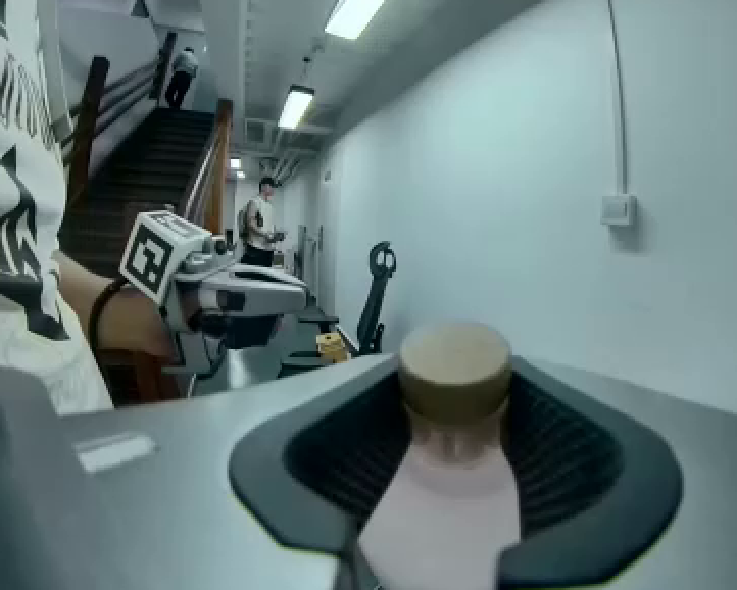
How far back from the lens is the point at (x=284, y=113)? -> Close to 2.764 m.
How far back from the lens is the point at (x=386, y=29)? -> Close to 1.655 m.
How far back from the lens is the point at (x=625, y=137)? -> Close to 0.576 m.
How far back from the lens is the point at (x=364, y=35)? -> Close to 1.769 m.
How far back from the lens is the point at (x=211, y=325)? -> Close to 0.329 m.
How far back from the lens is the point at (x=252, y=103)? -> Close to 3.479 m.
